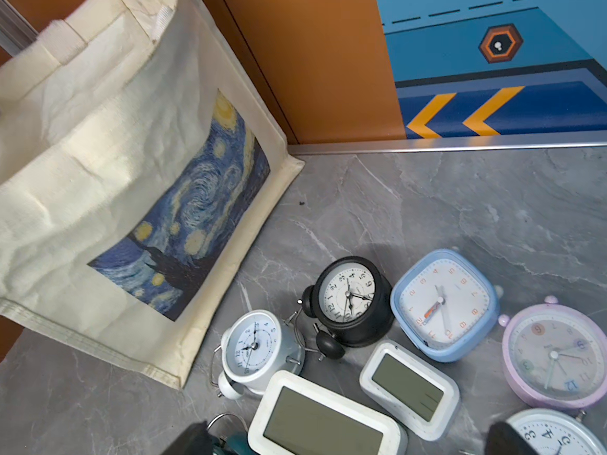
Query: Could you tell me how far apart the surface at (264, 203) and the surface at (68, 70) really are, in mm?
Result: 272 mm
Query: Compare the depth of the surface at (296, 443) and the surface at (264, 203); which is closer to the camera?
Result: The surface at (296, 443)
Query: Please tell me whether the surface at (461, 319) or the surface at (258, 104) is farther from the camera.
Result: The surface at (258, 104)
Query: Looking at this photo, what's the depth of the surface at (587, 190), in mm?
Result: 364 mm
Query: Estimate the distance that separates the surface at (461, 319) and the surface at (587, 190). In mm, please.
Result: 217 mm
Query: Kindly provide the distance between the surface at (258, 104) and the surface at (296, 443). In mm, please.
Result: 384 mm
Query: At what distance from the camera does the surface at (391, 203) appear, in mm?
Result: 476 mm
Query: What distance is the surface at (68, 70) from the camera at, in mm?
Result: 471 mm
